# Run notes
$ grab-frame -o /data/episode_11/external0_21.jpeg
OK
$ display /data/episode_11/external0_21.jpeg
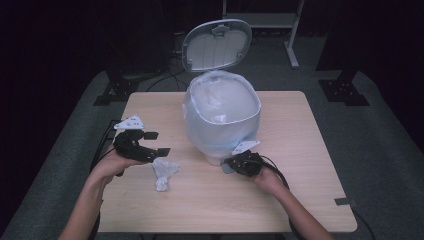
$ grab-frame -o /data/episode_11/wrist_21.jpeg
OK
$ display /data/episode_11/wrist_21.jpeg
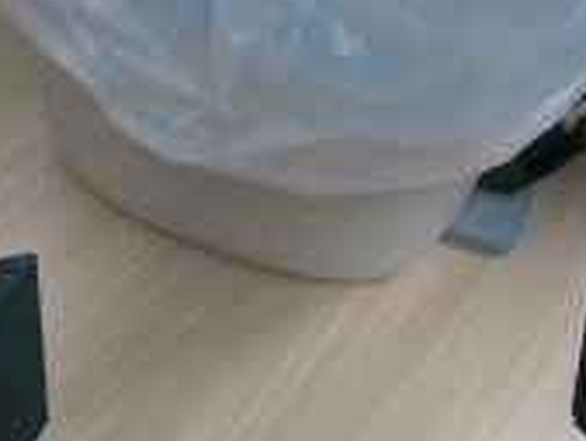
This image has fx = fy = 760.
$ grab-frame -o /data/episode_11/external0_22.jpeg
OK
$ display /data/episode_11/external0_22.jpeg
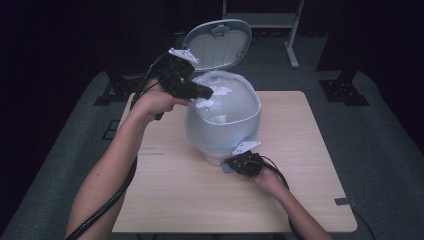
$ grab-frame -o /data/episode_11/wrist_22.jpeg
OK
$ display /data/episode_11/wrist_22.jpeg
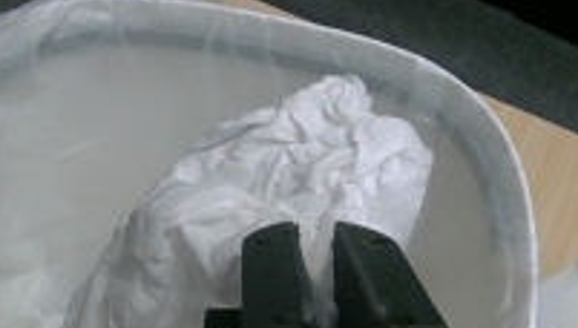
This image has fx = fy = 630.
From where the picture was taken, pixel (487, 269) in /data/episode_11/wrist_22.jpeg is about 20 centimeters away.
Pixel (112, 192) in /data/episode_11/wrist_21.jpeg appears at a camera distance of 30 centimeters.
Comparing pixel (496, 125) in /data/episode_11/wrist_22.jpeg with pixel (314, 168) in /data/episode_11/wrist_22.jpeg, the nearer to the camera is pixel (314, 168) in /data/episode_11/wrist_22.jpeg.
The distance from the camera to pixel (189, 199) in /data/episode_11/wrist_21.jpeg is 28 centimeters.
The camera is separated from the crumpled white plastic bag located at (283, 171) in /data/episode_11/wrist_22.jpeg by 13 centimeters.
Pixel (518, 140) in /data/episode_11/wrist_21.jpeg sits 24 centimeters from the camera.
